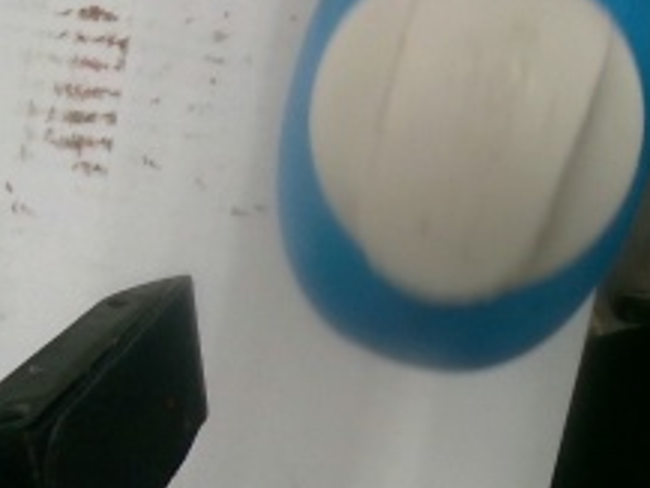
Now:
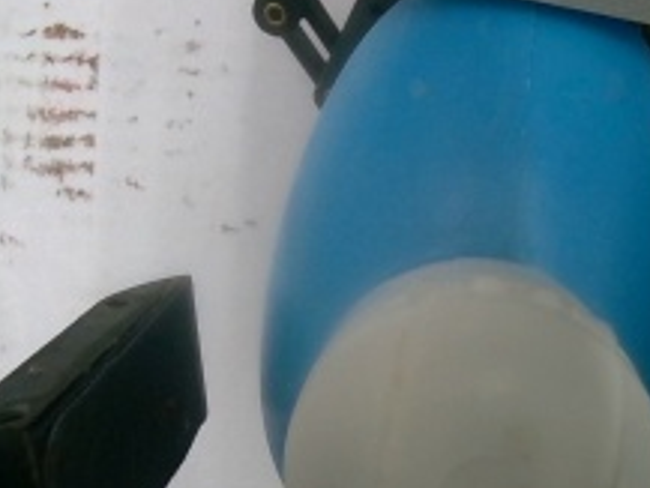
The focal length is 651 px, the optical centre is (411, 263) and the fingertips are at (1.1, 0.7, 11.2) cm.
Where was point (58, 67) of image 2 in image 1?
[89, 46]
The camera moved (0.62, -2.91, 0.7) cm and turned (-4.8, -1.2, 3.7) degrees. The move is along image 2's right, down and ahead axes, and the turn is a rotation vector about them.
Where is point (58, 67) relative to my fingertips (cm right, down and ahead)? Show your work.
Match in image 1: (89, 46)
Lens distortion: small
With the camera's turn undone = (89, 46) rotated by (4.8, 1.2, -3.7) degrees = (81, 8)
Parallax in y = 8 - 67 = -59 px
Pixels from centre = 8 - 263 = -255 px
Depth = (focal length · move down - pixels from centre · move ahead) / parallax = (651 · (-2.91) - (-255) · 0.7) / (-59) = (-1894.41 - (-178.5)) / (-59) = -1715.91 / (-59) = 29.1 cm
Right of the camera ≈ -16.0 cm
Down from the camera ≈ -8.8 cm
Offset = (right, down, depth) - fingertips = (-16.0, -8.8, 29.1) - (1.1, 0.7, 11.2) = (-17.1, -9.5, 17.9) cm
Between the fingers? no
